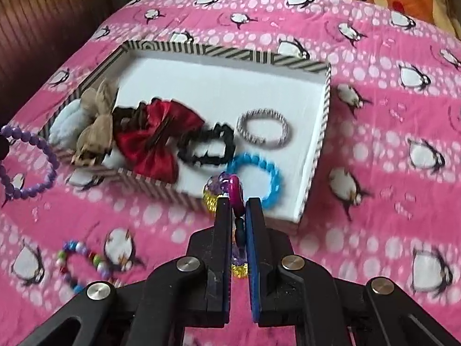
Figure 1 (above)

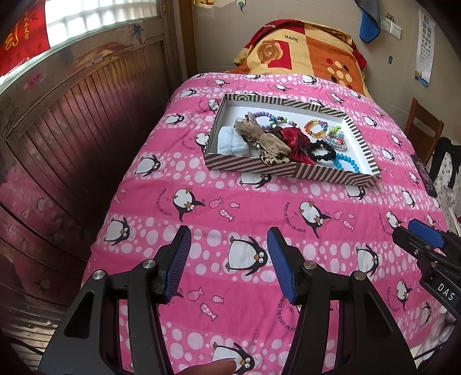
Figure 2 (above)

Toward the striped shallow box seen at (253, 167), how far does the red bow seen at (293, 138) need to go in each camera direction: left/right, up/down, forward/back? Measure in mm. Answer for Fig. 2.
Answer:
left: 85, down: 61, back: 35
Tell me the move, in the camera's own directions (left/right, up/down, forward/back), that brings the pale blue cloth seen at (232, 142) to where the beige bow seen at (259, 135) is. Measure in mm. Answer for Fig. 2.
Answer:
right: 47, up: 20, forward: 21
